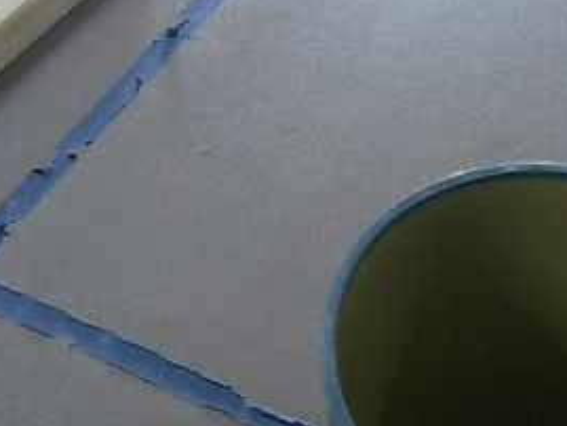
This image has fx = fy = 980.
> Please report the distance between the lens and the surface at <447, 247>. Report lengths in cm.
That's 20.3 centimeters.
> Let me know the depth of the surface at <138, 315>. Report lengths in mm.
The surface at <138, 315> sits about 293 millimeters away.
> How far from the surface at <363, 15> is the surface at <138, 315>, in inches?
Estimated: 6.1 inches.
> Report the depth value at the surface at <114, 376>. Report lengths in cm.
I'd say 27.9 centimeters.
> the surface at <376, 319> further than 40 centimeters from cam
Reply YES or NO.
NO
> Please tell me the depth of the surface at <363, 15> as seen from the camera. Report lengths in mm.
About 379 millimeters from the camera.
